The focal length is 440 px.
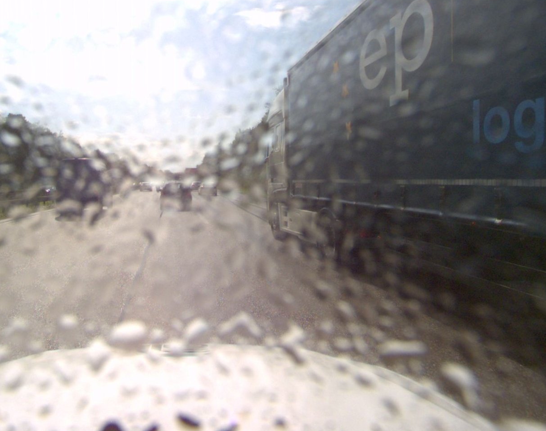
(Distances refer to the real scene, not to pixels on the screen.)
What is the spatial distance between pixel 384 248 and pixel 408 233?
1.08 m

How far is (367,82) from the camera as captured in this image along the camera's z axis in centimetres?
631

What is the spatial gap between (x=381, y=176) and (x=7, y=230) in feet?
38.3

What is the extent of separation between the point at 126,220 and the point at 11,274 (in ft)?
31.9

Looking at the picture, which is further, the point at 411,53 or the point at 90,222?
the point at 90,222

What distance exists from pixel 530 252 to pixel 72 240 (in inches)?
368

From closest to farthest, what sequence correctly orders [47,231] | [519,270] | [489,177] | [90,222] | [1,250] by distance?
[519,270] < [489,177] < [1,250] < [47,231] < [90,222]

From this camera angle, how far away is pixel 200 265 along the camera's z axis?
25.8ft

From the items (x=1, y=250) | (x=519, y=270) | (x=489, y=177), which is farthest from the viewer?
(x=1, y=250)

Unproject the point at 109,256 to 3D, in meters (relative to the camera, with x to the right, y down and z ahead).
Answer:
(-3.25, 0.84, 8.31)

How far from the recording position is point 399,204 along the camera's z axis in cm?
559

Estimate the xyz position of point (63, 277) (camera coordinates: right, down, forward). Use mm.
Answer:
(-3248, 983, 6350)

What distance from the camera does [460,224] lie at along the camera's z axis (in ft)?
18.3

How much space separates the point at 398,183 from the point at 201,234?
7517 mm

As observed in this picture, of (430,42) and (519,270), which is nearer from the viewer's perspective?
(519,270)

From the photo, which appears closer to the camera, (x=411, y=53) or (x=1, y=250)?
(x=411, y=53)

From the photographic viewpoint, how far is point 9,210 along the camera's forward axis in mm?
18856

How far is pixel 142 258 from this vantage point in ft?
26.9

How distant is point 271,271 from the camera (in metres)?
7.46

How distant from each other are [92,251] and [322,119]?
17.8 ft

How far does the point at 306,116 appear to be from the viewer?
9.01 m

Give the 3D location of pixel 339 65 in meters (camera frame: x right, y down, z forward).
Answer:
(0.99, -2.37, 7.24)

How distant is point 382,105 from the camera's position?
5.81m
